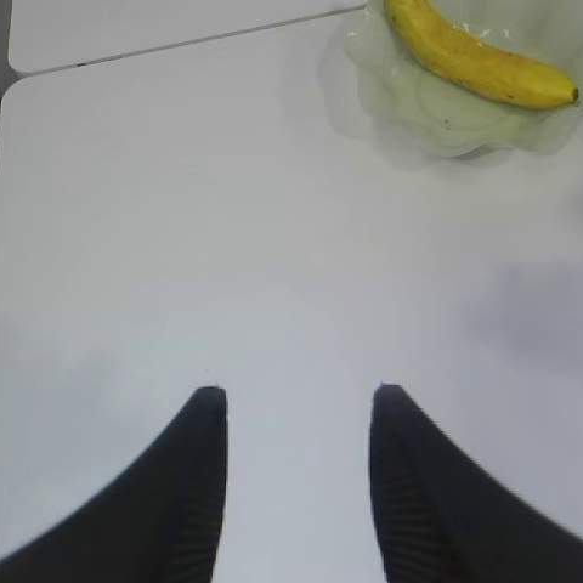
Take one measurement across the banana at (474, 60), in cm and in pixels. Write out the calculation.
Actual size ≈ 4.1 cm
Edges: (461, 85), (484, 43)
Size in the image = sqrt((484 - 461)^2 + (85 - 43)^2) = 48 px
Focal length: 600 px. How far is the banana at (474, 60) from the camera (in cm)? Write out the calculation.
Distance from the camera = focal length * actual size / size in the image = 600 * 4.1 / 48 = 51.2 cm
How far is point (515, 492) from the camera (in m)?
0.411
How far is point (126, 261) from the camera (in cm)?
53.2
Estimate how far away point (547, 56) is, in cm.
53.9
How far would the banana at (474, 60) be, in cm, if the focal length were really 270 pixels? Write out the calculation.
Distance from the camera = focal length * actual size / size in the image = 270 * 4.1 / 48 = 23.1 cm
